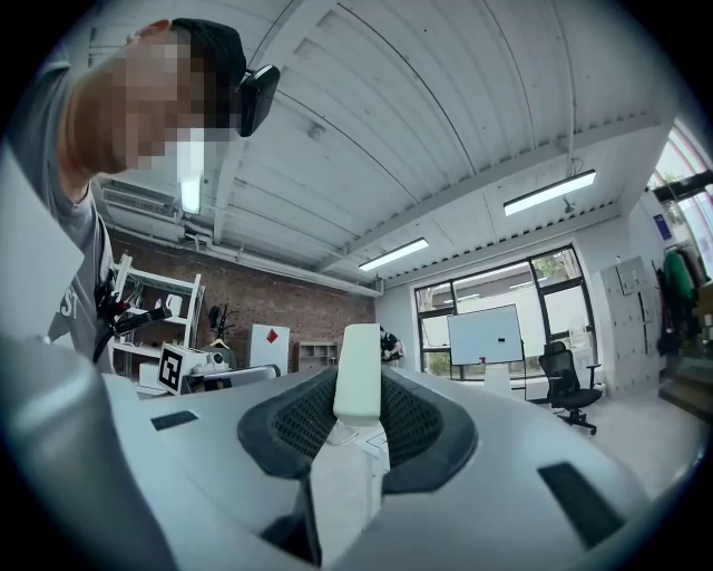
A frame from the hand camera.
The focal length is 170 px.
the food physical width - 1 inch.
